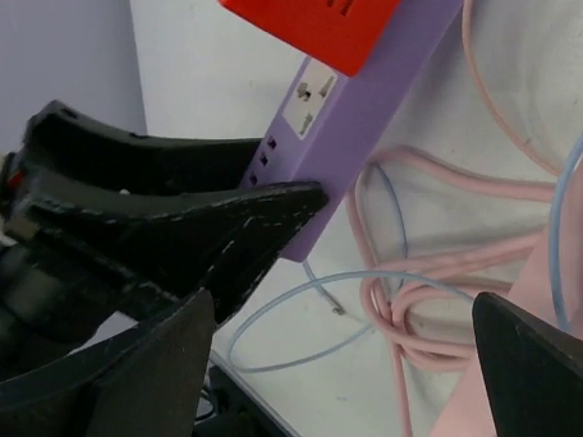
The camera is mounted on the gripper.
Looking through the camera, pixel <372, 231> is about 32.5 cm away.
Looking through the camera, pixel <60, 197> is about 18.7 cm away.
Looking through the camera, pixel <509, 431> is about 10.9 cm away.
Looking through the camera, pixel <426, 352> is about 29.7 cm away.
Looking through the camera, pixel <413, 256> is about 29.5 cm away.
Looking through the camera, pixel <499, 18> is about 22.0 cm away.
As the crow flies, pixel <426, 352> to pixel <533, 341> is 21.1 cm.
